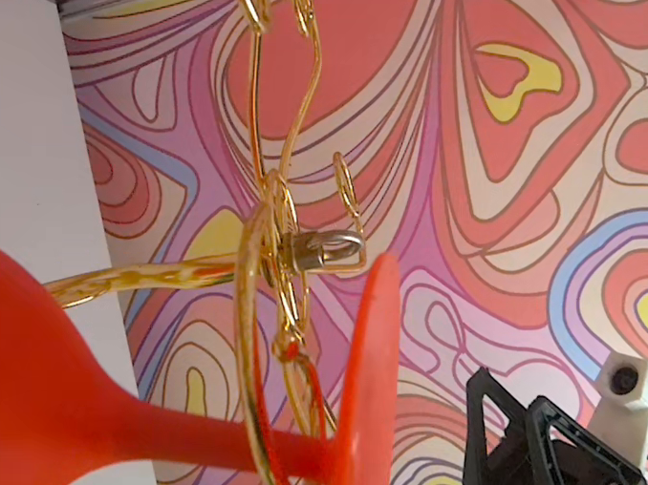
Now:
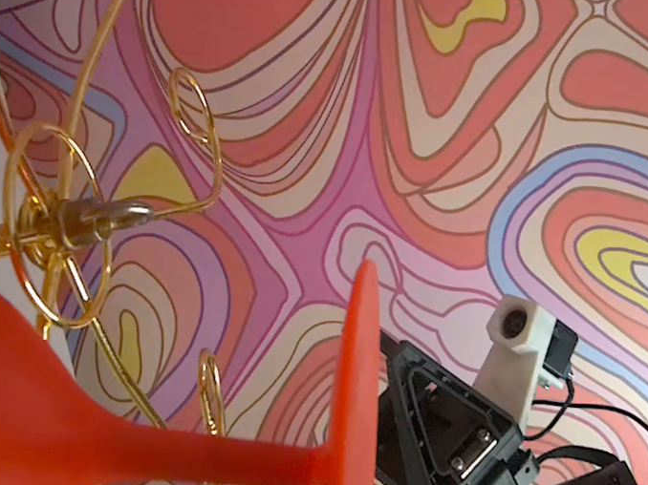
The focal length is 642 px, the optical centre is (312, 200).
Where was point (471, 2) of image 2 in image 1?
[528, 74]
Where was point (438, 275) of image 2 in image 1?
[500, 335]
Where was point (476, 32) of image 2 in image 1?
[533, 103]
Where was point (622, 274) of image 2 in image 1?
out of view
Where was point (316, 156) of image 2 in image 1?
[381, 218]
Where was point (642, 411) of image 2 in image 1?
out of view
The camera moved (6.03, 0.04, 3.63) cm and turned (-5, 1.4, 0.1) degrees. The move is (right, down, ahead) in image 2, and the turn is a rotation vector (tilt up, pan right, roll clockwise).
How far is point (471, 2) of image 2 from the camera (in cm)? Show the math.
Match in image 1: (528, 74)
Lens distortion: small, but non-square pixels can throw off triangulation
Depth ≈ 72.7 cm
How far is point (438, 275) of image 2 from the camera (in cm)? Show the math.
Match in image 1: (500, 335)
Lens distortion: small, but non-square pixels can throw off triangulation
Depth ≈ 76.2 cm
